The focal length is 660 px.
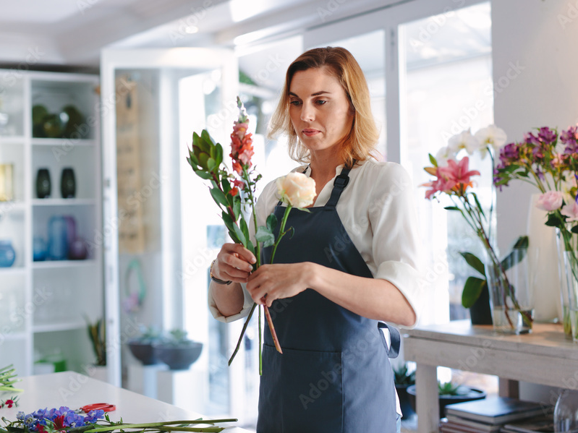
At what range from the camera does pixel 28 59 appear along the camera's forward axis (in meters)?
4.73

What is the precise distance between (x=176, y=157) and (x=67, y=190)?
106cm

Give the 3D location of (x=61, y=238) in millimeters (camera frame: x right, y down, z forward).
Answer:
(-1735, 171, 5042)

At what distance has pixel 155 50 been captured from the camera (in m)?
4.27

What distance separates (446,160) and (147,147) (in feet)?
9.02

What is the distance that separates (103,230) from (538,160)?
3.14 metres

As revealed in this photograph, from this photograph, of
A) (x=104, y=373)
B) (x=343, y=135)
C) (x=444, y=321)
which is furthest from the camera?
(x=104, y=373)

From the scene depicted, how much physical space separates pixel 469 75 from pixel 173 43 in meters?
1.92

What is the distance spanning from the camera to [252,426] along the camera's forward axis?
179 inches

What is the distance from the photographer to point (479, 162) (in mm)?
3589

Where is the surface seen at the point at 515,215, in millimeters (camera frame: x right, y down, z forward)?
(934, -3, 2737)

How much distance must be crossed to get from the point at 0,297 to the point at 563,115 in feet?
13.3

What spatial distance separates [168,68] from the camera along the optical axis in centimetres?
438

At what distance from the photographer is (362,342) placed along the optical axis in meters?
1.54

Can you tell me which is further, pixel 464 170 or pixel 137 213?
pixel 137 213

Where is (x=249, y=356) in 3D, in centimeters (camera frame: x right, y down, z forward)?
(-32, 115, 544)

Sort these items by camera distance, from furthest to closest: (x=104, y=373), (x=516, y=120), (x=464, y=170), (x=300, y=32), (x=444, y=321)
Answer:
(x=104, y=373) > (x=300, y=32) > (x=444, y=321) > (x=516, y=120) > (x=464, y=170)

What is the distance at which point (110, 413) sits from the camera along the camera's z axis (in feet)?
5.60

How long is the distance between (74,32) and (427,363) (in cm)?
350

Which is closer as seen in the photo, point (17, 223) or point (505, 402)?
point (505, 402)

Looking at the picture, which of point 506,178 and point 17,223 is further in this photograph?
point 17,223

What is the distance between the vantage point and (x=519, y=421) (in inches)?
90.5

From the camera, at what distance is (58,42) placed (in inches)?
188
